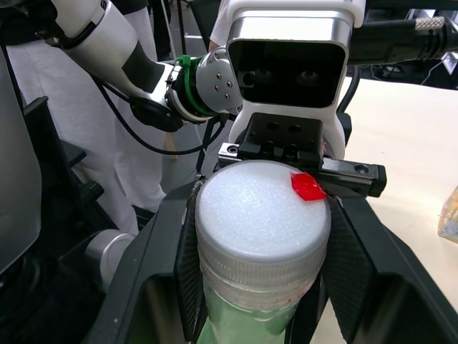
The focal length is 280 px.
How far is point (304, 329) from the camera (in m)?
0.103
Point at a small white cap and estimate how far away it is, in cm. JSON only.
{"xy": [262, 236], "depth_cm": 6.9}
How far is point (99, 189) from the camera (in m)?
0.638
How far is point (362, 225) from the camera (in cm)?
6.8
